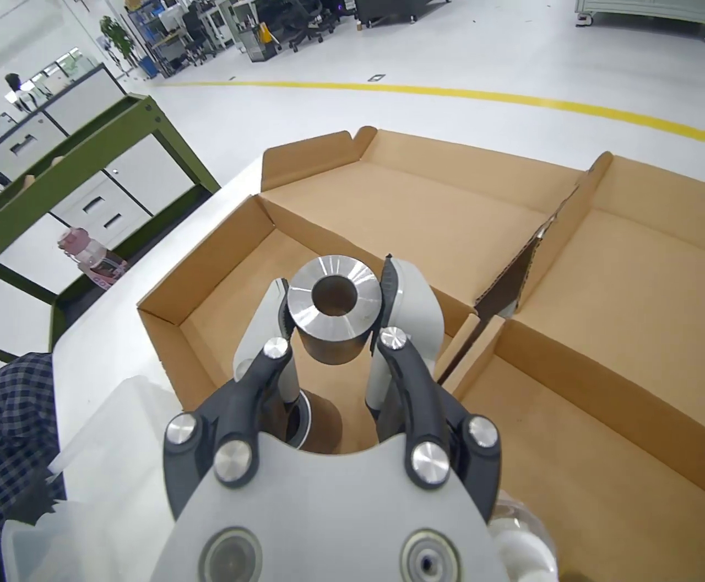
Q: Which is further off, pixel (385, 112) or pixel (248, 286)?
A: Pixel (385, 112) is farther.
Q: Given 200 inches, is pixel (324, 102) nearer the camera than that? Yes or no?
A: yes
Q: Is pixel (547, 336) located more distant from the camera compared to pixel (388, 353)? Yes or no?
A: yes
Q: Checking: how far is pixel (314, 418) from my camera right now?
A: Close to 7.2 inches.
Q: From the camera's point of view, is pixel (179, 335) more than 30 inches away? Yes or no?
A: no
